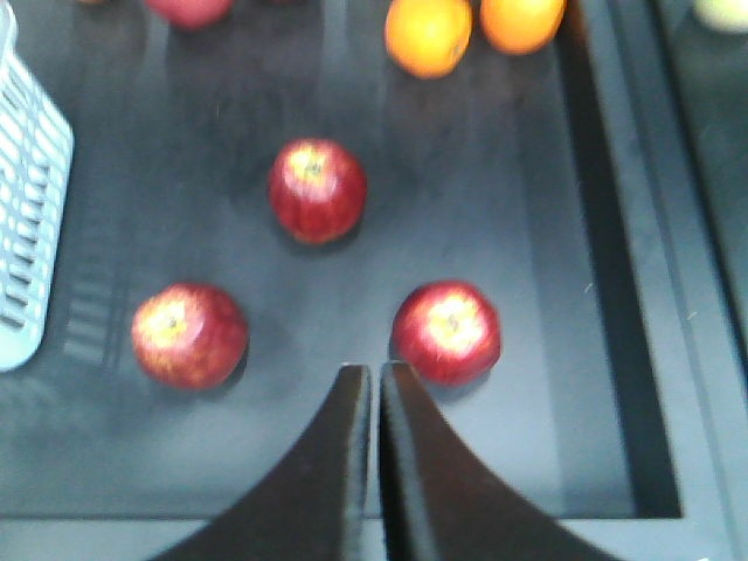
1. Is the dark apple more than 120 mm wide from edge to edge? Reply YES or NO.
NO.
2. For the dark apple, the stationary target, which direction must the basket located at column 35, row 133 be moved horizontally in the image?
Right.
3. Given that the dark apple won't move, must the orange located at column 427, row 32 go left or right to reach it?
Left.
